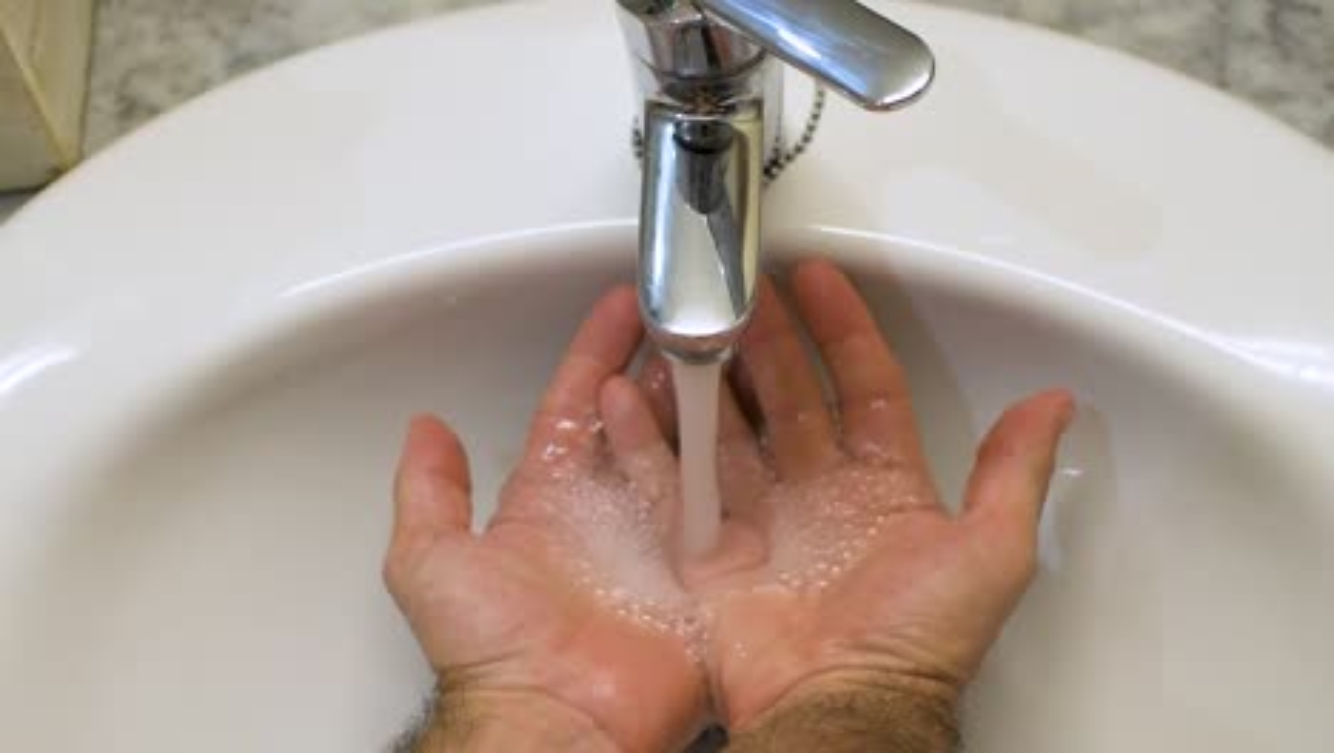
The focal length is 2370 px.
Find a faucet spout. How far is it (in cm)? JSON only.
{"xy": [699, 226], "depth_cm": 82.0}
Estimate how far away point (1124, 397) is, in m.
0.928
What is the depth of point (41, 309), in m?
0.918
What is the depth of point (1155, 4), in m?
1.023
